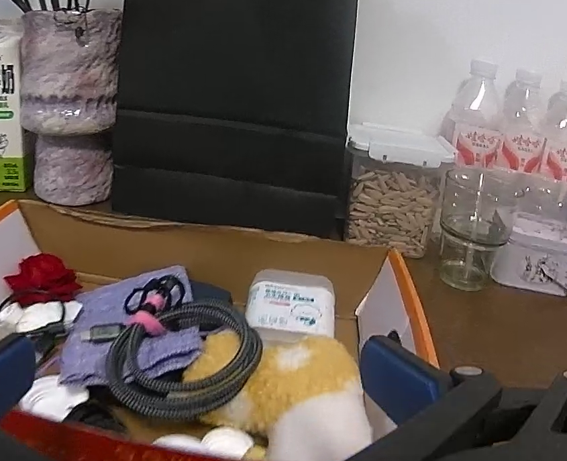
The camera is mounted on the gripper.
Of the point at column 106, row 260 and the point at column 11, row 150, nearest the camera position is the point at column 106, row 260.
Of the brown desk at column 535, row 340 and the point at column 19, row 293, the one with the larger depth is the brown desk at column 535, row 340.
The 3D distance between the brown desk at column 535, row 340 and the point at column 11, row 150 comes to 0.644 meters.
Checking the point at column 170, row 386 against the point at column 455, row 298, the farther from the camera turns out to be the point at column 455, row 298.
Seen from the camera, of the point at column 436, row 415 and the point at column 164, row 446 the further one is the point at column 164, row 446.
